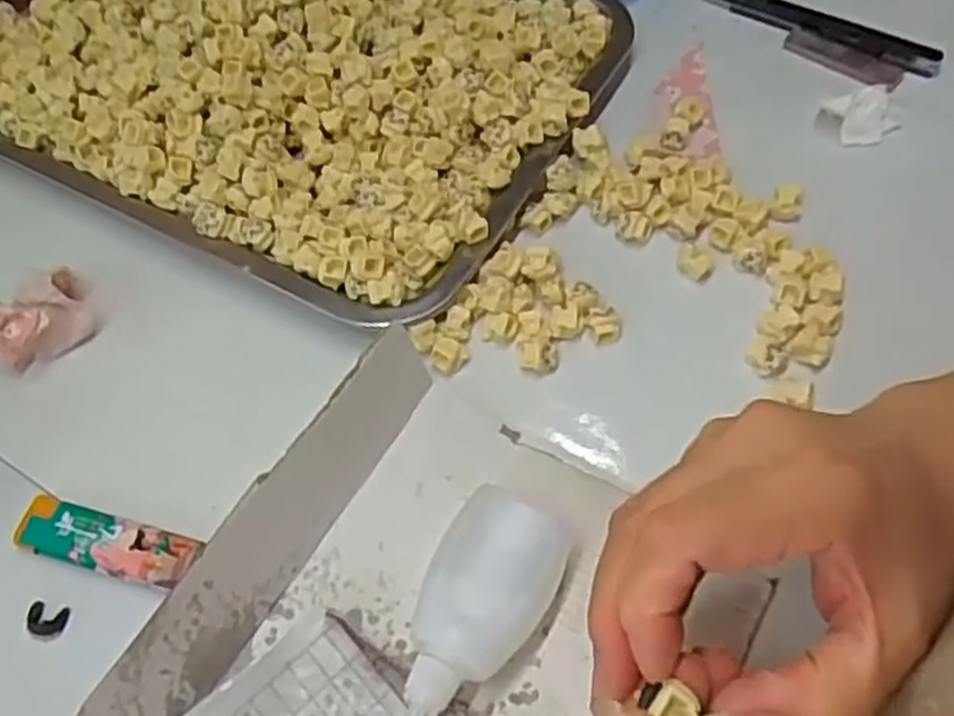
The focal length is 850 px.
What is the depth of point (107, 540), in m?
0.342
